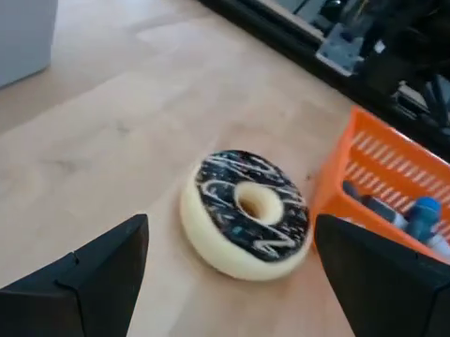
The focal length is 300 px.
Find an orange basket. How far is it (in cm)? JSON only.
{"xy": [395, 172], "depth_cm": 24.1}
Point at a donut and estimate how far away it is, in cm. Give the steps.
Location: (243, 207)
Edges: (196, 168), (294, 267)
Size in pixels = √((294 − 196)² + (267 − 168)²) = 139 px
Physical size ≈ 7.6 cm
Depth = focal length × physical size ÷ size in pixels = 300 × 7.6 ÷ 139 = 16.4 cm
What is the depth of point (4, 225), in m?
0.144
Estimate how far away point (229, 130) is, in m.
0.250
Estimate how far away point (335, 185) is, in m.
0.166
